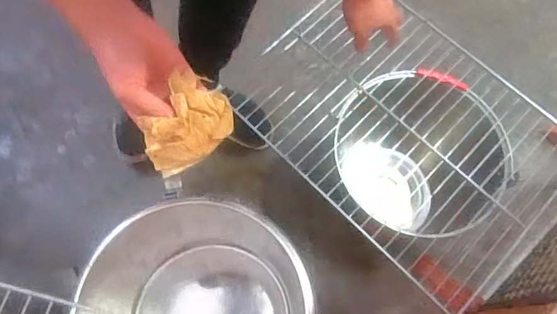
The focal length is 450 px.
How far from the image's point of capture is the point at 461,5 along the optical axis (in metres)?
1.324

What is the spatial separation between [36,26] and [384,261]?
1.025 m

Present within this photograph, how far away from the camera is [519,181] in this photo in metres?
0.774

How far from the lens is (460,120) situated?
2.671ft

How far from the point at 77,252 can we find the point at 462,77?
2.800 ft

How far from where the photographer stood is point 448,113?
817mm

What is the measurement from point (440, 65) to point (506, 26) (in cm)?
58.1

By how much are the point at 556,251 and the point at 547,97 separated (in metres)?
0.527

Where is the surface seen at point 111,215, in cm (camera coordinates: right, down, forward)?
(-37.2, 13.0, 100.5)

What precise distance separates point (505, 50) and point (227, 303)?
44.01 inches

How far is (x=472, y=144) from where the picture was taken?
80.4 centimetres

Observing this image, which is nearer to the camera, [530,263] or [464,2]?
[530,263]

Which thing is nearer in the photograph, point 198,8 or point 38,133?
point 198,8

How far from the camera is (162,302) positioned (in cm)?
107.4

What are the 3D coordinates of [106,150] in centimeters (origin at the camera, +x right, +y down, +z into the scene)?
(-40.4, -1.6, 105.9)

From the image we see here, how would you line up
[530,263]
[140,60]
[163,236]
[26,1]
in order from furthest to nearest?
[26,1] > [530,263] > [163,236] > [140,60]

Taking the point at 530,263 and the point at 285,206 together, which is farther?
the point at 285,206

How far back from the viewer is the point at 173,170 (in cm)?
49.3

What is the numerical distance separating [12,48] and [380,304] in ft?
3.526

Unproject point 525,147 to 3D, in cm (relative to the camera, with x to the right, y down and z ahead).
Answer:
(43.7, -1.7, 79.7)

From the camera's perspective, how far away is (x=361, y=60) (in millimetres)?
846

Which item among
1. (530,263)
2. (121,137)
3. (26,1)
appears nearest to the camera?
(530,263)

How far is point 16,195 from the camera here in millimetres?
1006
